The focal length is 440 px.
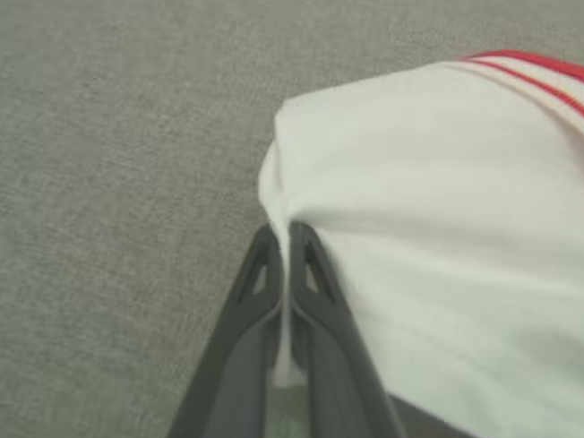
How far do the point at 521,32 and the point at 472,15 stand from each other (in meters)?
0.026

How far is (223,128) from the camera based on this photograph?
0.518ft

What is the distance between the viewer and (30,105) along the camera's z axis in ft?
0.505

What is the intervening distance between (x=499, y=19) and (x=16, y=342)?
0.256 m

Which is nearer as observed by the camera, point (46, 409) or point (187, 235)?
point (46, 409)

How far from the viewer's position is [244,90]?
0.170 meters

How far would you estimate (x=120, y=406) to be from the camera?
0.360ft

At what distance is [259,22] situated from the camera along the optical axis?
0.198m

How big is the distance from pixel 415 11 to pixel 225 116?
12.5 centimetres

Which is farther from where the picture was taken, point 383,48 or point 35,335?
point 383,48

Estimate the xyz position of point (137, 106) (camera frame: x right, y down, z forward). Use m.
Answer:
(-0.057, -0.042, 0.159)

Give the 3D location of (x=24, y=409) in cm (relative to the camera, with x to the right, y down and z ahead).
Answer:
(-6.7, 4.8, 10.6)

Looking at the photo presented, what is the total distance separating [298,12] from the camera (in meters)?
0.208

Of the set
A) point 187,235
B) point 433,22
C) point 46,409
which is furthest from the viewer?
point 433,22

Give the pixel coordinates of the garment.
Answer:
(505, 264)

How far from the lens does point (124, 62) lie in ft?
0.564

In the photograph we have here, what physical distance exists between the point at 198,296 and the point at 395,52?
0.141 meters

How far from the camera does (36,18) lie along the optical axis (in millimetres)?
184
